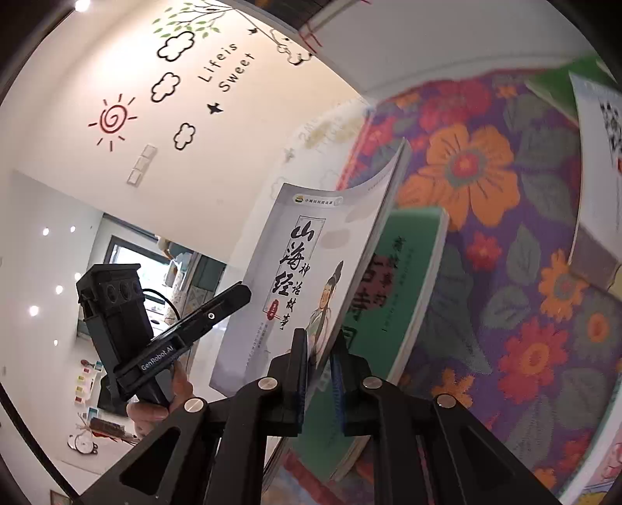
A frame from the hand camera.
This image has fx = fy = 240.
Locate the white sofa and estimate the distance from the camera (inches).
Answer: I can't answer that: there isn't a white sofa in the photo.
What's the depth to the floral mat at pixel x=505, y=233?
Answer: About 4.9 in from the camera.
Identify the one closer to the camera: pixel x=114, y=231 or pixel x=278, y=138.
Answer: The closer one is pixel x=278, y=138.
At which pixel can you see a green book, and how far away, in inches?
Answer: x=396, y=295, 6.3 in
